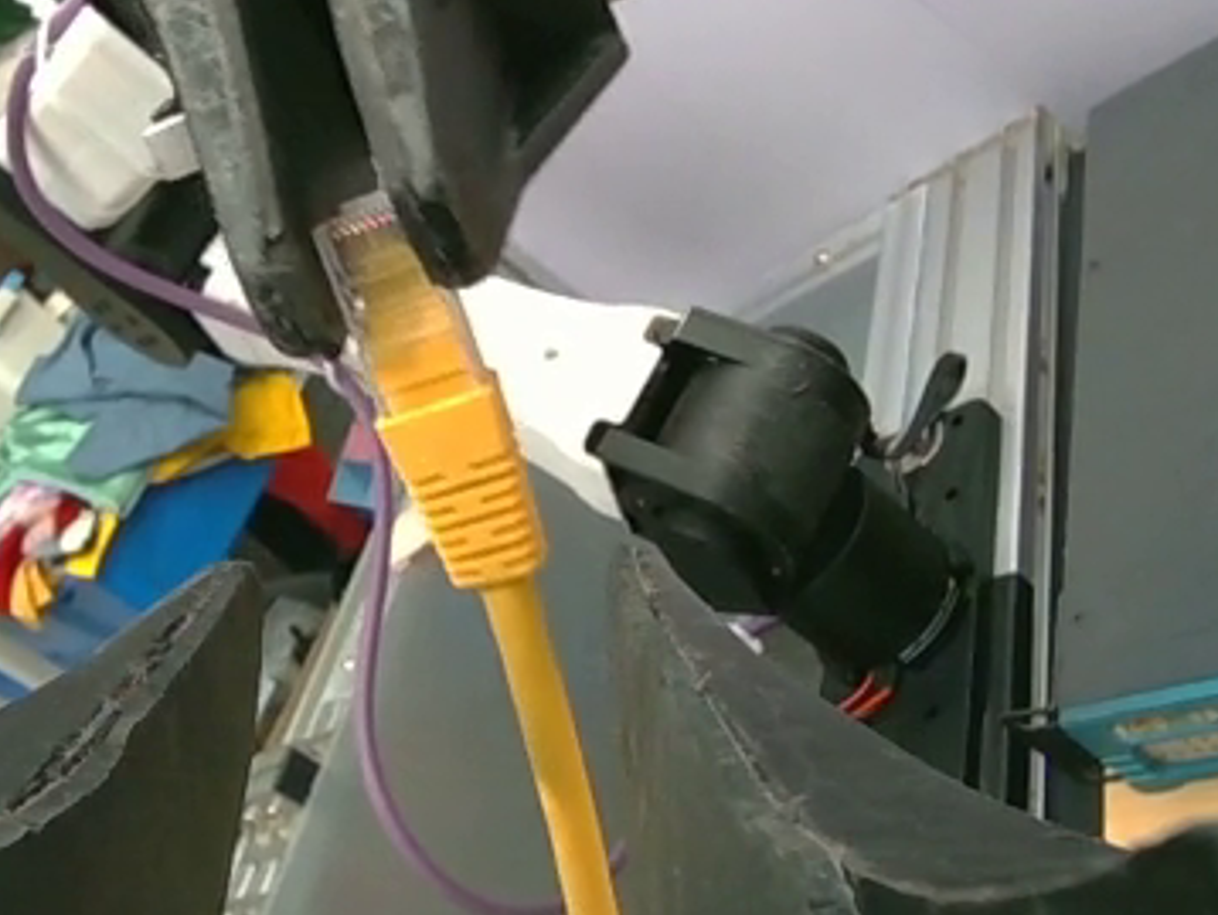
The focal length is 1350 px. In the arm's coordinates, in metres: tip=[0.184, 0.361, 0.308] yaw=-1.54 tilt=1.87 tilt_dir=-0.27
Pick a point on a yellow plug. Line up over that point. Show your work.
Yellow plug: pixel (447, 423)
Going straight down, the gripper lands at: (475, 616)
Gap right in the image: about 0.015 m (measured in the arm's xy plane; from this camera angle, the point appears left of the landing spot)
Gap up in the image: about 0.000 m
Image right, in the arm's axes = (cos(yaw), sin(yaw)) = (cos(-1.54), sin(-1.54)) = (0.031, -1.000)
Image up, in the arm's axes = (-sin(yaw), cos(yaw)) = (1.000, 0.031)
Move = gap right * image right + gap up * image up = 0.015 * (0.031, -1.000) + 0.000 * (1.000, 0.031) = (0.000, -0.015) m
Goal = tip + move = (0.184, 0.361) + (0.000, -0.015) = (0.184, 0.346) m
Length of the move = sqrt(0.000^2 + (-0.015)^2) = 0.015 m
Already lined up (within 0.02 m)? 0.015 < 0.02, so yes
